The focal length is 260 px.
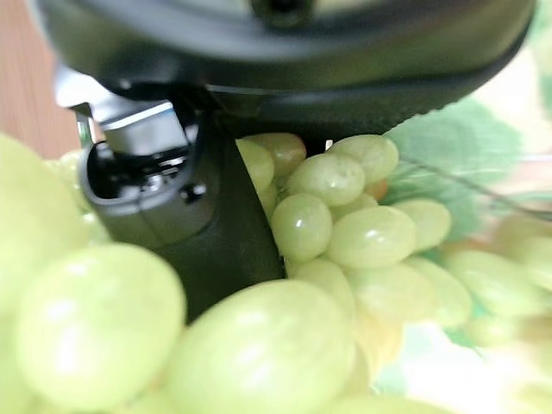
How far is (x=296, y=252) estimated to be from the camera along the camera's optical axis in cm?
8.1

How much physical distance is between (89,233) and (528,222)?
0.615 ft

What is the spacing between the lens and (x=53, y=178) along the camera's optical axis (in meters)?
0.060

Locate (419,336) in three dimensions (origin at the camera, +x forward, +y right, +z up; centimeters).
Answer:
(14.6, 8.3, -6.9)

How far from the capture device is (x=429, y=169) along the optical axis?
0.153 m

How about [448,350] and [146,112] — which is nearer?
[146,112]

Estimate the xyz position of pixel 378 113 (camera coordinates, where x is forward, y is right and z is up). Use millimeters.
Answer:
(64, 26, 25)

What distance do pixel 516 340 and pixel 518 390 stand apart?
24 mm

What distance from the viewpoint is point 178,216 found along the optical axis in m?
0.056

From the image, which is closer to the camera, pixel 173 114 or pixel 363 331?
pixel 173 114

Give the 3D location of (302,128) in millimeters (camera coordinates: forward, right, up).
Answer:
(88, 10, 30)

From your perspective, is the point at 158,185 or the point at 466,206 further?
the point at 466,206

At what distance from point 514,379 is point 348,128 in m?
0.137

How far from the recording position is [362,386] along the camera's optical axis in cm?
8.1

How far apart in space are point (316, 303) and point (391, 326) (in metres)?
0.050

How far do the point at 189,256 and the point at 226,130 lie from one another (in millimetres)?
34

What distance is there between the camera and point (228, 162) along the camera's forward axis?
0.066 m

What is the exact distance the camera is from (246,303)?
58 millimetres

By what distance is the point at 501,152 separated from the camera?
0.442 ft

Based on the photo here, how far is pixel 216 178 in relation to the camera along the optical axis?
6.0 centimetres

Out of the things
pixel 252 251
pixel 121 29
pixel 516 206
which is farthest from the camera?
pixel 516 206

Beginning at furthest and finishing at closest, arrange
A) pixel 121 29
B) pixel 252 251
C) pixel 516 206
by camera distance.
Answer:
1. pixel 516 206
2. pixel 252 251
3. pixel 121 29

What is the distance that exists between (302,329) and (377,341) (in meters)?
0.051
